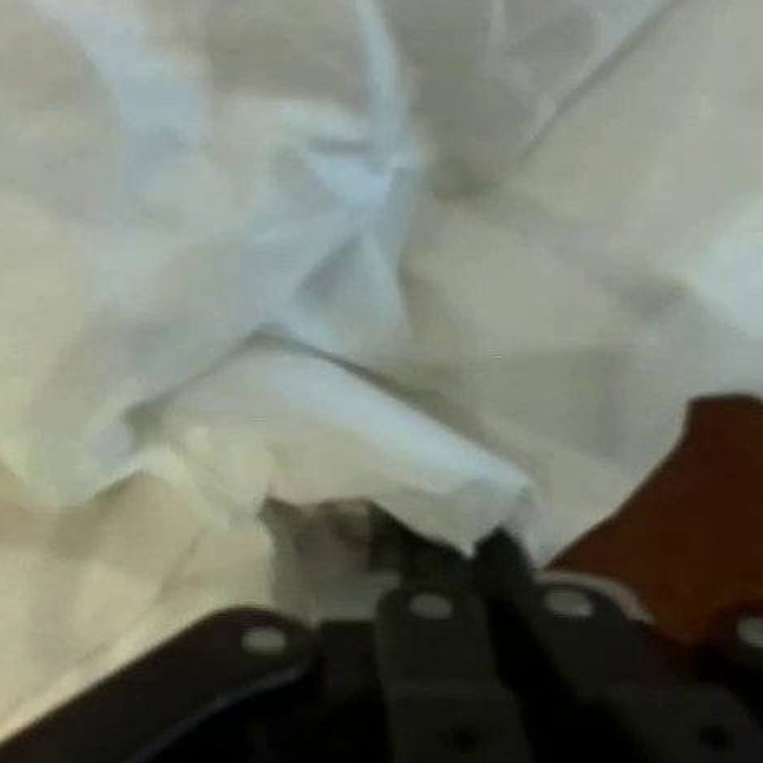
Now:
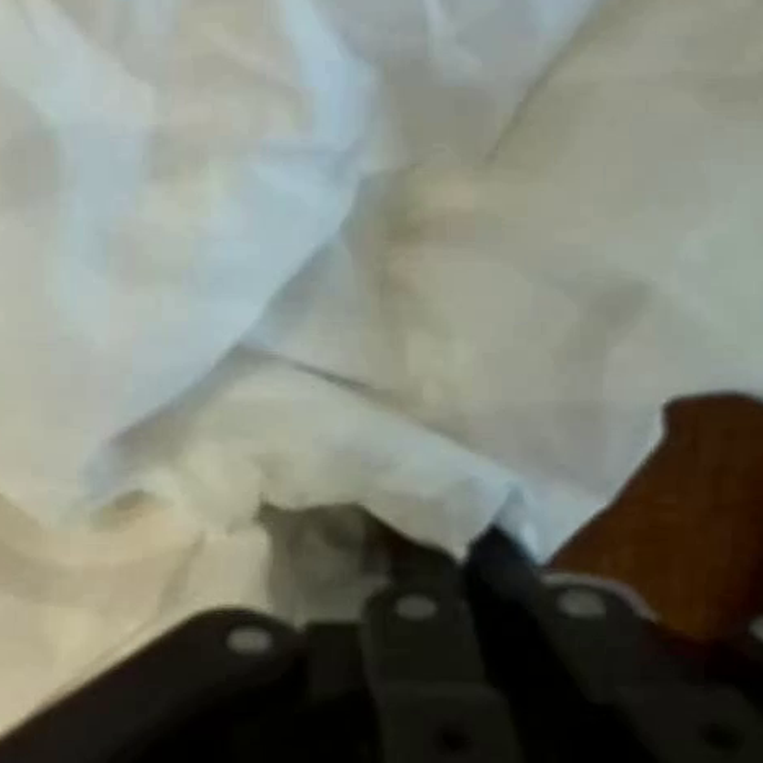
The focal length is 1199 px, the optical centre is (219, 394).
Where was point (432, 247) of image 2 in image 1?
moved
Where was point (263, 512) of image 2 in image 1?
moved
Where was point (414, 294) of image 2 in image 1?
moved
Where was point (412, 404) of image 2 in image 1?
moved
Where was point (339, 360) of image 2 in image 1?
moved
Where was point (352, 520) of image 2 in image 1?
moved
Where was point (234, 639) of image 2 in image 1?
on the gripper
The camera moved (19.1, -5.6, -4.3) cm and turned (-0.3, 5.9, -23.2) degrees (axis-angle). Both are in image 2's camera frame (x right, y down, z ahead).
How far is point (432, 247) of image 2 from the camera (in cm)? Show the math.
Same point in image 1: it moved, so can't triangulate
Depth by eye ≈ 14.6 cm
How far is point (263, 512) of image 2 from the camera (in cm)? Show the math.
Same point in image 1: it moved, so can't triangulate
Depth by eye ≈ 15.0 cm
